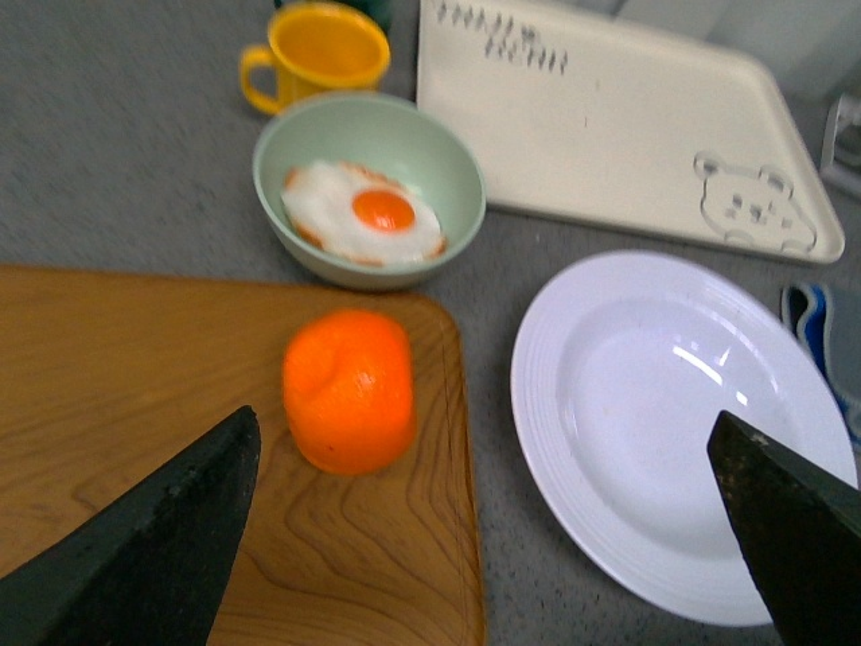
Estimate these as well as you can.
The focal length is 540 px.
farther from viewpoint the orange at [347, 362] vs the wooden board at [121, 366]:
wooden board
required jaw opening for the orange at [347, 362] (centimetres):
5.4
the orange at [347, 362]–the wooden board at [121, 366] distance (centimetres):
12.6
